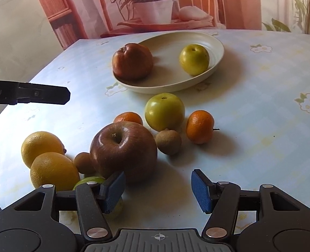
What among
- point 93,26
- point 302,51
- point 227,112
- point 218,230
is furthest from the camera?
point 93,26

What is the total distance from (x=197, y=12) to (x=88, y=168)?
52.6 centimetres

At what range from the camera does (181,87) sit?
271 millimetres

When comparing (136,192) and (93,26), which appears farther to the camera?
(93,26)

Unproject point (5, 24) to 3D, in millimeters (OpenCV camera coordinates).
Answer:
(-786, -528, 747)

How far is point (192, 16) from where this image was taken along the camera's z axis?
1.746ft

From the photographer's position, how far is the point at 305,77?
0.802 feet

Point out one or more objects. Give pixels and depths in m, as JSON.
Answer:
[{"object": "green apple", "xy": [194, 59], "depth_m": 0.275}, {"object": "kiwi", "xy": [168, 141], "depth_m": 0.205}, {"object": "cream plate", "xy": [217, 44], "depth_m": 0.319}, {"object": "big red apple", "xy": [123, 150], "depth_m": 0.171}, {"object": "flowered blue cloth", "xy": [275, 105], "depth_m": 0.227}]

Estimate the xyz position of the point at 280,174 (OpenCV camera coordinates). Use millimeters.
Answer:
(123, 47, 167)

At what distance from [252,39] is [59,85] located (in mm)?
439

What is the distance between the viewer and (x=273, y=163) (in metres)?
0.177

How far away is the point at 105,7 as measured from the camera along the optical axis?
61.7cm

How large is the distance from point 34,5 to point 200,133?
109.7 centimetres

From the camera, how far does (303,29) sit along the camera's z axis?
41.7cm

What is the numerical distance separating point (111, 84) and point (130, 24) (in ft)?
1.306

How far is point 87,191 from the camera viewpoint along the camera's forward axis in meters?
0.085

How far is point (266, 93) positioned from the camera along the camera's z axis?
0.244 meters

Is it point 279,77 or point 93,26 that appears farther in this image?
point 93,26
